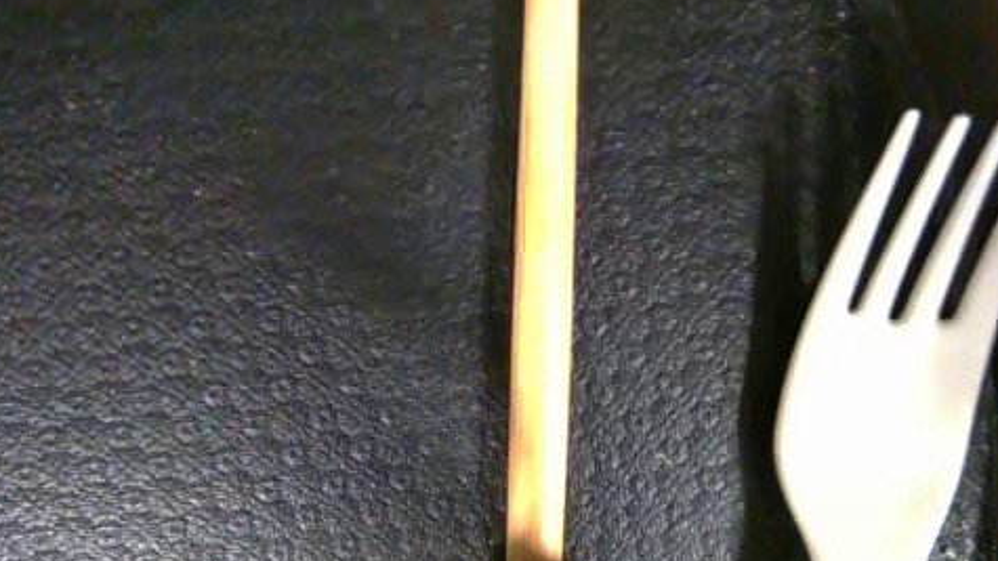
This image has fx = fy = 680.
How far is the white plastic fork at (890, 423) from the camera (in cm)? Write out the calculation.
True size ≈ 2.5 cm
Endpoints: (782, 391), (967, 446)
Apparent size = √((967 - 782)² + (446 - 391)²) = 193 px
Distance from the camera = focal length × true size / apparent size = 680 × 2.5 / 193 = 8.8 cm
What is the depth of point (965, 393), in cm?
8.8
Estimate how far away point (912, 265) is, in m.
0.086
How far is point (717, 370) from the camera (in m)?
0.093
